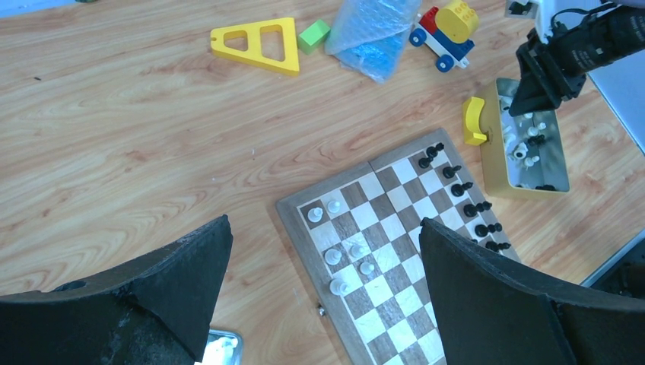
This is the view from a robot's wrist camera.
Along the approach direction, how far must the gripper still advance to reach the board seen at (388,192)?
=> 200 millimeters
Gripper needs to go left or right to reach the yellow arch block seen at (475,137)?
=> right
Would lining up on the board seen at (388,192) mean heading right?
=> yes
How much more forward travel do the fingers need to be level with the yellow arch block seen at (475,137)?
=> 306 millimeters
